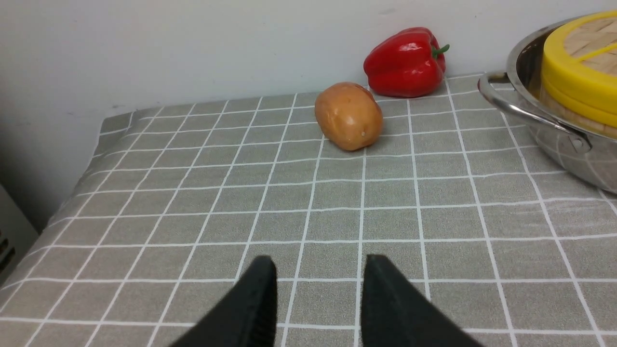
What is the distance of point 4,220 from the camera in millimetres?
576

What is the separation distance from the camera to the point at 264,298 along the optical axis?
9.2 cm

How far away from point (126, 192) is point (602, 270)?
0.414m

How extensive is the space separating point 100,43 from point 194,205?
294 millimetres

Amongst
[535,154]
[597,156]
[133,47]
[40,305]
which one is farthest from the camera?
[133,47]

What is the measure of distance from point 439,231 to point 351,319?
0.103 m

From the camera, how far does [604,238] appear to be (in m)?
0.310

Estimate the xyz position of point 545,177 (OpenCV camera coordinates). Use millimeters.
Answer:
(198, -2, 368)

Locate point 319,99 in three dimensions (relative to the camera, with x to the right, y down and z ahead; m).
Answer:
(0.009, -0.082, 0.449)

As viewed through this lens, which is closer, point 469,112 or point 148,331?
point 148,331

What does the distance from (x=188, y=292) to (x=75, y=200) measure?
202 millimetres

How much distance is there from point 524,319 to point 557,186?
0.450 feet

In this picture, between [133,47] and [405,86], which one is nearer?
[405,86]

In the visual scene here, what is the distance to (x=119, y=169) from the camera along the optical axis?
482 millimetres

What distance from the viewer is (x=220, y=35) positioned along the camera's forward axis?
542 millimetres

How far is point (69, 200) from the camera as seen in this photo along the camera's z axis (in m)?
0.452

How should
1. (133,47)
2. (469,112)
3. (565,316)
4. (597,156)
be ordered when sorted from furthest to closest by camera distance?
(133,47)
(469,112)
(597,156)
(565,316)

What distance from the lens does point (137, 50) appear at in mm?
564

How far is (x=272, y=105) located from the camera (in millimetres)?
553

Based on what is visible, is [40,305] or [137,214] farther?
[137,214]

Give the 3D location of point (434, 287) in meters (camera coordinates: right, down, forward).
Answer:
(0.085, 0.075, 0.300)

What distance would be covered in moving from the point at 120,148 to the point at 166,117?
7.6 centimetres

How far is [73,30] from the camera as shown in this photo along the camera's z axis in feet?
1.813
